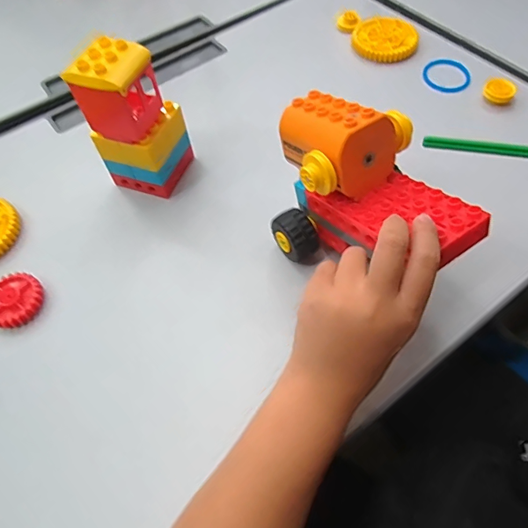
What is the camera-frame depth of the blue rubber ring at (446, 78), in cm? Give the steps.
Edges: (421, 75), (471, 76)
Real size across the line of sight ≈ 6.0 cm
Apparent size = √((471 − 421)² + (76 − 75)²) = 50 px
Focal length ≈ 420 px
Depth = focal length × real size / apparent size = 420 × 6.0 / 50 = 50.4 cm
